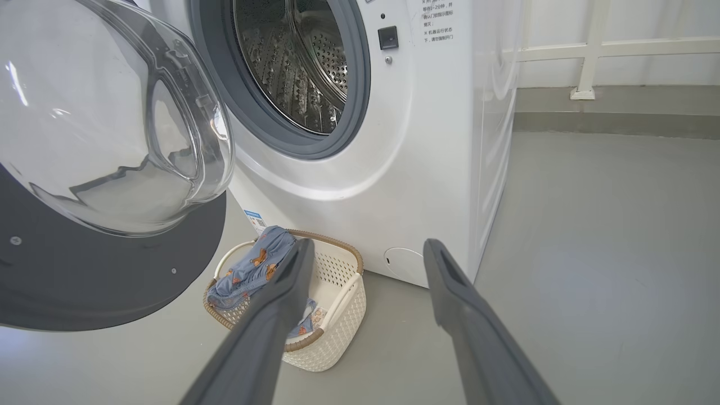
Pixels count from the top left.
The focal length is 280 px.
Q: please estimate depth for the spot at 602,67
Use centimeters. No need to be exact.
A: 91 centimeters.
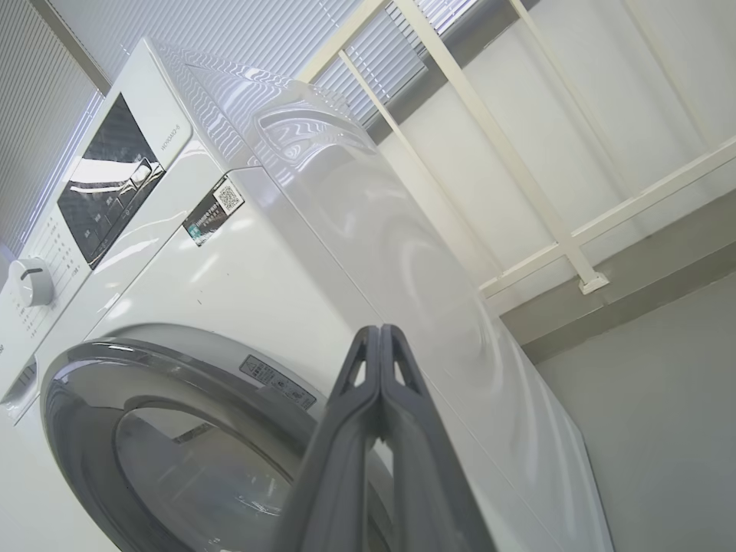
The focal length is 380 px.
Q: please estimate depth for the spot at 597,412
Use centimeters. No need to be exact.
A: 77 centimeters.
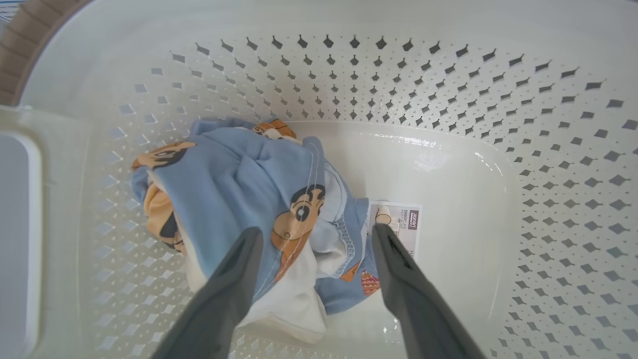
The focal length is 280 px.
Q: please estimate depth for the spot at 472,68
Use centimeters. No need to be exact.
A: 13 centimeters.
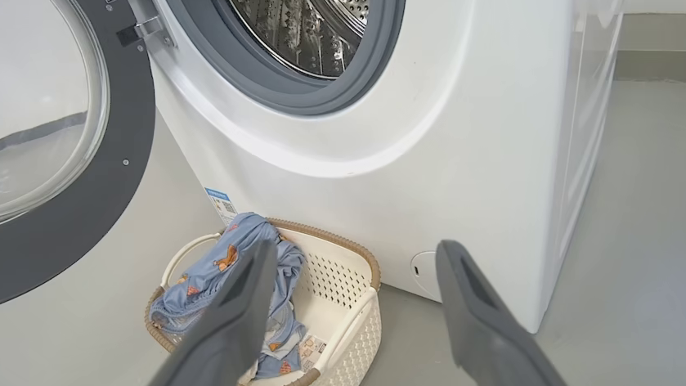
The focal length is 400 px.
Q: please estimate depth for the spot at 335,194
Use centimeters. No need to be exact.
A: 52 centimeters.
